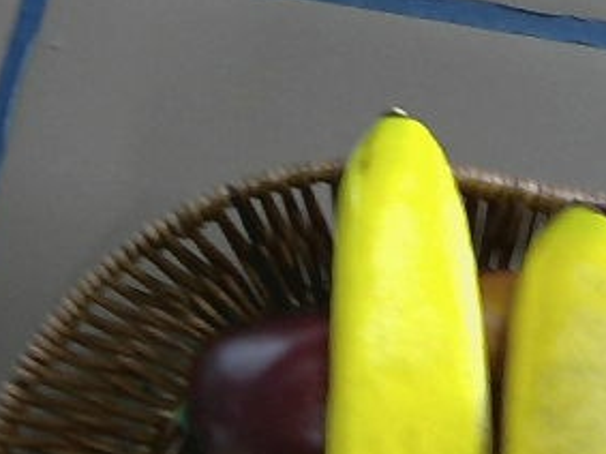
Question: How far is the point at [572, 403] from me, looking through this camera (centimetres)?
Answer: about 22.3 cm

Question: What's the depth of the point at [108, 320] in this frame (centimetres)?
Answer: about 30.1 cm

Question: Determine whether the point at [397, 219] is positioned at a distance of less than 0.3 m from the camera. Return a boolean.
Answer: true

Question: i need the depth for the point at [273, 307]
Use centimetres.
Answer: about 31.4 cm

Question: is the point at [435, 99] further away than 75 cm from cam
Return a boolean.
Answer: false

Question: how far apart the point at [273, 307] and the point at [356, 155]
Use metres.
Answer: about 0.075 m

